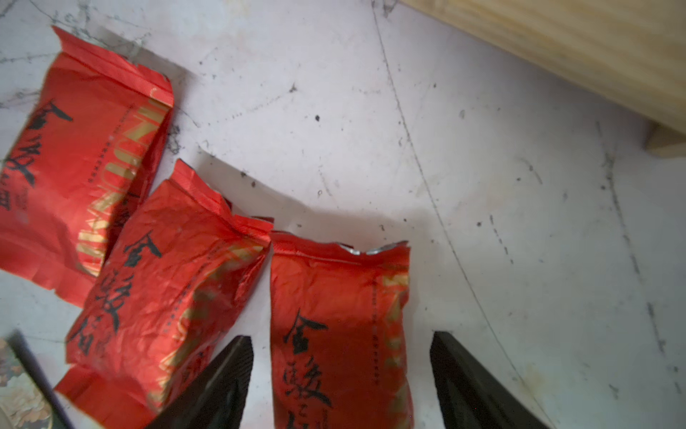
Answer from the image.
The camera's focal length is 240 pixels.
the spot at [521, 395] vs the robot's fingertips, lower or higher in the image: lower
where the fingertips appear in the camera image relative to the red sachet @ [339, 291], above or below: below
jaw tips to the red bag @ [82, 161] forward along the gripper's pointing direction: 3.4 cm
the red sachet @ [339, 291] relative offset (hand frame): left by 0.1 cm; up by 2.4 cm; forward by 0.4 cm
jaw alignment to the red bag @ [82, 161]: left by 10.8 cm; up by 6.0 cm
